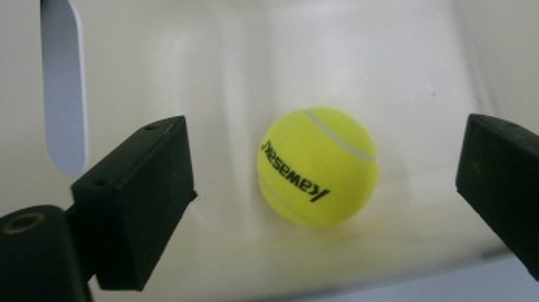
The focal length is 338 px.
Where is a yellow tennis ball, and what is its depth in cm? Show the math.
Location: (316, 166)
Edge pixels: (256, 172), (377, 161)
Apparent size = sqrt((377 - 256)^2 + (172 - 161)^2) = 121 px
True size: about 6.8 cm
Distance from the camera = focal length * true size / apparent size = 338 * 6.8 / 121 = 19.0 cm
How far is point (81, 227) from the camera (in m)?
0.066
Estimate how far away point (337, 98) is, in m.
0.238
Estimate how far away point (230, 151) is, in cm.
22.9
